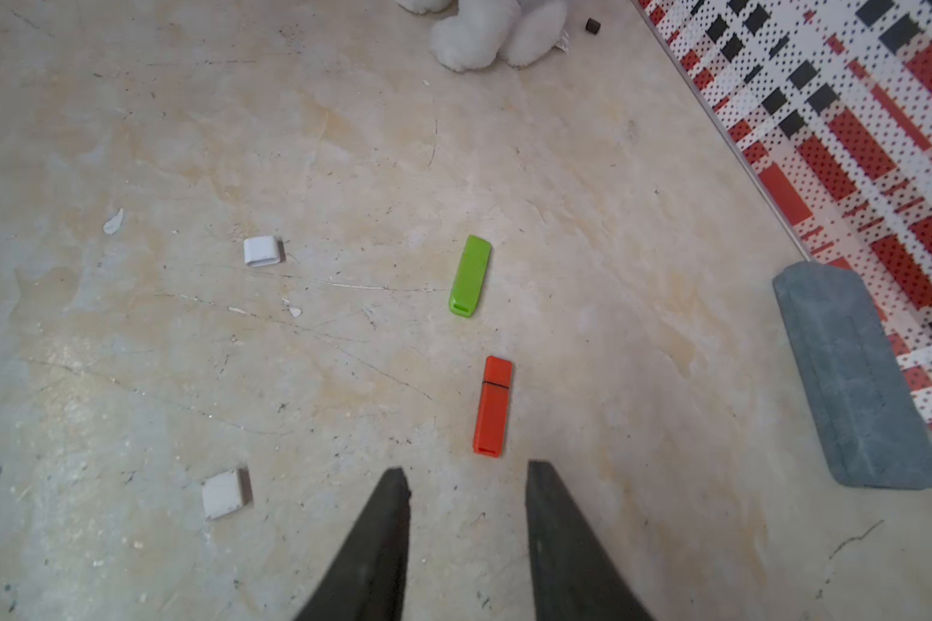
Q1. Compute the distance between the fingertips and the orange USB drive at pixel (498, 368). Tell me briefly.
A1. Close to 169 mm.

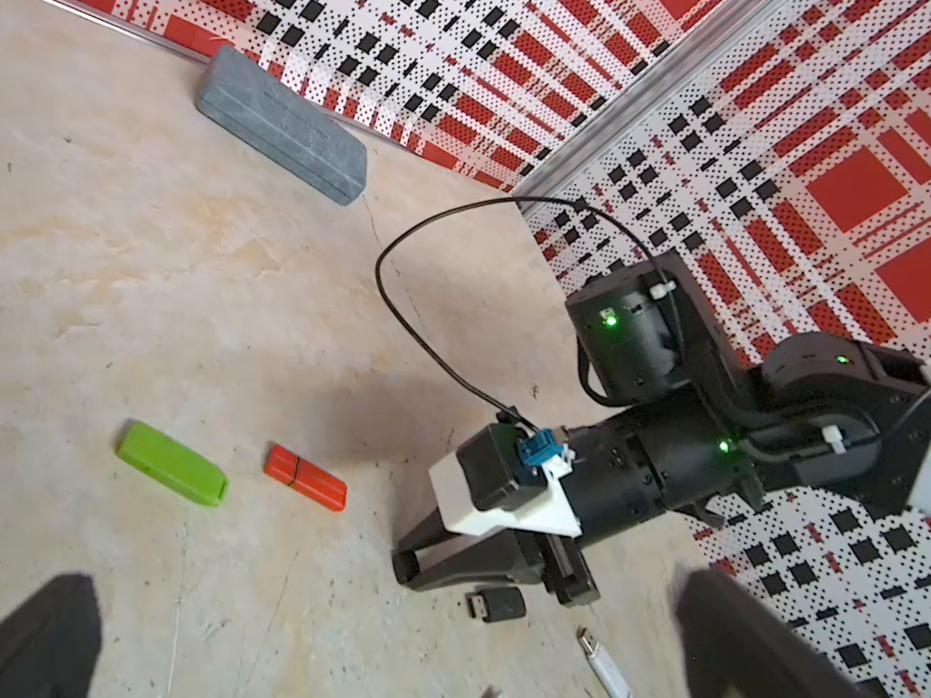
Q2. Compute the distance between the fingertips and the green usb drive. Tell me briefly.
A2. Close to 247 mm.

